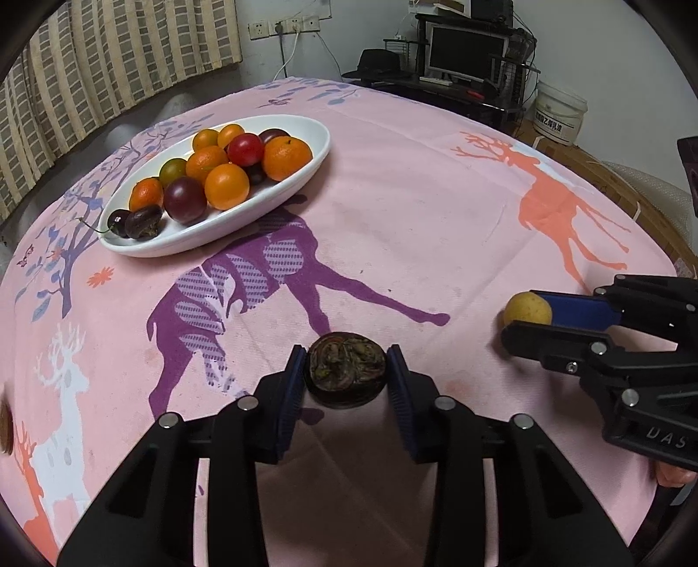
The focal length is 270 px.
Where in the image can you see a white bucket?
(561, 114)

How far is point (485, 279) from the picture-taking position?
0.15 m

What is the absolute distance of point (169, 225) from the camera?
19.9cm

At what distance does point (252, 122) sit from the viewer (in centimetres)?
29.4

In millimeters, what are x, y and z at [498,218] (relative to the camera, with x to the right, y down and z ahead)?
(124, -56, 186)

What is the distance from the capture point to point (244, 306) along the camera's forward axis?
154 mm

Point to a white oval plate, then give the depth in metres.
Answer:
(306,131), 0.263 metres

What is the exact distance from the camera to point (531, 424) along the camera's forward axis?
0.06 metres

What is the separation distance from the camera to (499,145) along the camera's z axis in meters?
0.26

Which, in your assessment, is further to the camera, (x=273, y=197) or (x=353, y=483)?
(x=273, y=197)

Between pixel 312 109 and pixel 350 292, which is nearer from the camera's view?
pixel 350 292

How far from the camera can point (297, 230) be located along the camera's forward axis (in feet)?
0.62

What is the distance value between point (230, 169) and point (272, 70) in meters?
1.11

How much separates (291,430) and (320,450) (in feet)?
0.11

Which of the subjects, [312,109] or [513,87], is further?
[513,87]

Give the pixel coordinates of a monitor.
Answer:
[465, 52]

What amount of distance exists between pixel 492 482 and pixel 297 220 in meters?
0.21

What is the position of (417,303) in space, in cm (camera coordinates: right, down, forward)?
(4.1, 0.9, 14.9)

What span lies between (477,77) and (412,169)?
1277 mm

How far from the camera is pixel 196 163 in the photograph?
0.20 metres
